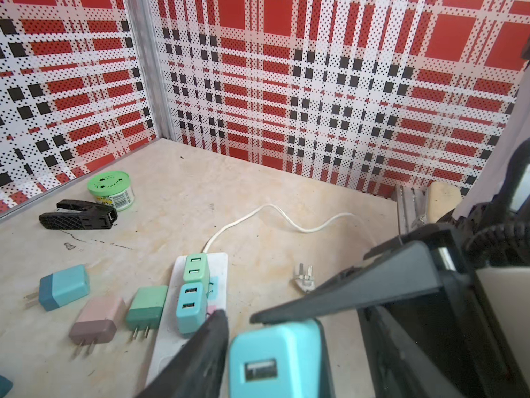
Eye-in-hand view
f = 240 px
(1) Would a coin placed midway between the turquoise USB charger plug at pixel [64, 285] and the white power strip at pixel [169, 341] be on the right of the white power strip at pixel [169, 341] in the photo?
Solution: no
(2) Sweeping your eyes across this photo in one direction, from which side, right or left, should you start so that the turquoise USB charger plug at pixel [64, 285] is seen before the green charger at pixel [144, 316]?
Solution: left
